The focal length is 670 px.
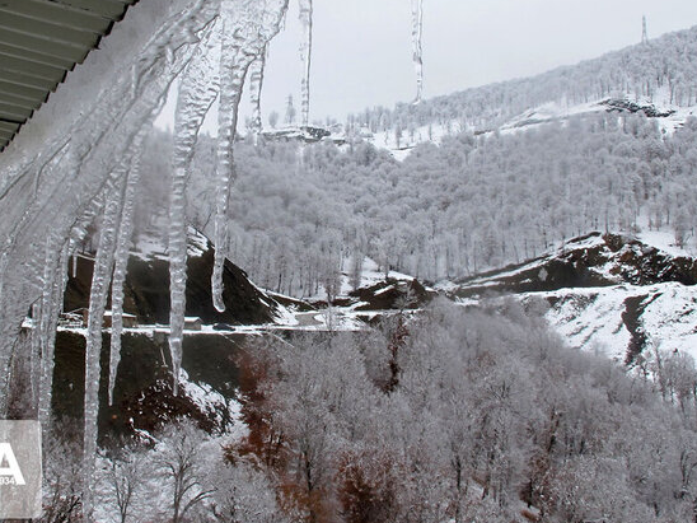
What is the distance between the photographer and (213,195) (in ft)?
9.03

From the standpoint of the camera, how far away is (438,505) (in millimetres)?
30303

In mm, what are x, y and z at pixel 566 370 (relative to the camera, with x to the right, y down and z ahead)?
(21286, 10679, 63926)

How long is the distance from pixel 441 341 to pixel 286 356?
52.6 feet

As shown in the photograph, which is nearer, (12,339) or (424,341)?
(12,339)

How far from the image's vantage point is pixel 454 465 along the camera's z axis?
36694 millimetres

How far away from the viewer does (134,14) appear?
311 centimetres

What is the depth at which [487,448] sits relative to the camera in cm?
3931

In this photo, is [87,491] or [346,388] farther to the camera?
[346,388]

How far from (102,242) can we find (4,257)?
1576 mm

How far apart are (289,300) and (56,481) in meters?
52.6

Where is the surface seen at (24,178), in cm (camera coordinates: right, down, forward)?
(-210, -54, 446)

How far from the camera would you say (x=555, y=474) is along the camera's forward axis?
129 feet

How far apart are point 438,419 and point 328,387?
6870 mm

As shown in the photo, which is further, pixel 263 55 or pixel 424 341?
pixel 424 341

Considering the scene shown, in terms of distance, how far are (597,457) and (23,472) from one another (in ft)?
99.8

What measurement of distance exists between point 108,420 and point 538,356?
44589 millimetres

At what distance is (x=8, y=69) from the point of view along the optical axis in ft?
12.7

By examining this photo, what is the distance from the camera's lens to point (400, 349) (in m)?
54.9

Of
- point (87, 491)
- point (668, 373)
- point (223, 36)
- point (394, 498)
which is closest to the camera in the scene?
point (223, 36)

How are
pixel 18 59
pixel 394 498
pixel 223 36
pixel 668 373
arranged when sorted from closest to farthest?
pixel 223 36
pixel 18 59
pixel 394 498
pixel 668 373

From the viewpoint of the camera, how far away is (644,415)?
52273mm

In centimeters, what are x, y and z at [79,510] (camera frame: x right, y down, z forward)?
(-1008, 938, 2544)
